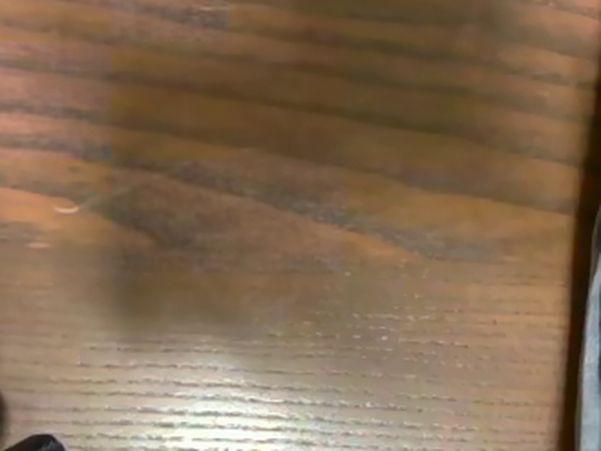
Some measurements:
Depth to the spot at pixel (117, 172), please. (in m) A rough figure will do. It's roughly 0.17 m from the lens.
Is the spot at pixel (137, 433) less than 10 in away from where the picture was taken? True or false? true
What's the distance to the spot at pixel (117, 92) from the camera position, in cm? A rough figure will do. Close to 17 cm.
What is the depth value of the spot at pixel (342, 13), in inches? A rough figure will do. The camera is 7 in from the spot at pixel (342, 13).
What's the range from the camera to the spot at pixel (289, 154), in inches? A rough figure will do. Roughly 7 in from the viewpoint.
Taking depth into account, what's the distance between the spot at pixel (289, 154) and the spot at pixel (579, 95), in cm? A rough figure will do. That's roughly 9 cm.
